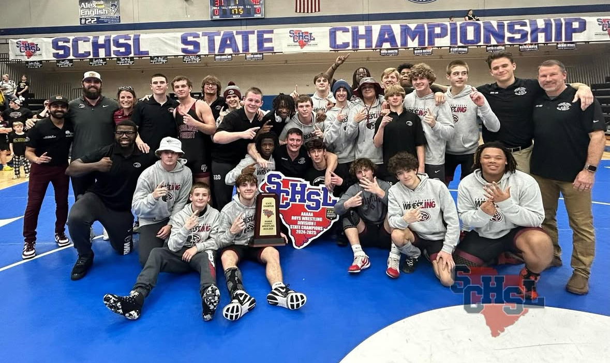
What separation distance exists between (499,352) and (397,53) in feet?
50.6

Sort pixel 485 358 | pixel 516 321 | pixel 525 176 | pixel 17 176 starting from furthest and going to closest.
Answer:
pixel 17 176, pixel 525 176, pixel 516 321, pixel 485 358

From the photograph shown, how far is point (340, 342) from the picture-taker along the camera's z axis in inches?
110

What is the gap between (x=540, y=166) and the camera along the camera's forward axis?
3795 mm

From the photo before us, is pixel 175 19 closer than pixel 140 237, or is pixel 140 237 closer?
pixel 140 237

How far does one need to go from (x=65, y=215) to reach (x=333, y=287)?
4127mm

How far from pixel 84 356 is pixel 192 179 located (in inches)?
100.0

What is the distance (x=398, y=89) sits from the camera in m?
4.47

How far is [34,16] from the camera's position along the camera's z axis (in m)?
18.8

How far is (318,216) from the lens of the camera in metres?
4.88

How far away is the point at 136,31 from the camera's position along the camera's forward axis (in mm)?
18547

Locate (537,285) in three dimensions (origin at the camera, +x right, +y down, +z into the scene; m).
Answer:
(2.39, 1.07, 3.61)

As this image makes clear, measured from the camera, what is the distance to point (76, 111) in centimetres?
500

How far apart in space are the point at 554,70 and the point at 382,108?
6.18ft

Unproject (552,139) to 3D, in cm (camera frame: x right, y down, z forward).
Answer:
(257, -44, 365)

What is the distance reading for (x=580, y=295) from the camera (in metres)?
3.38

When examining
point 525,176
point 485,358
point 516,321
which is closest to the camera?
point 485,358

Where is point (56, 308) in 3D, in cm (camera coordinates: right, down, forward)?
(-241, 123, 340)

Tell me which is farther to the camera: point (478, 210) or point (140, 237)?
point (140, 237)

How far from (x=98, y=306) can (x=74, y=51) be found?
17188 millimetres

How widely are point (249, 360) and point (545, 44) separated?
18.9m

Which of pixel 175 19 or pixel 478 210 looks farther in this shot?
pixel 175 19

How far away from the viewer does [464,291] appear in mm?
3477
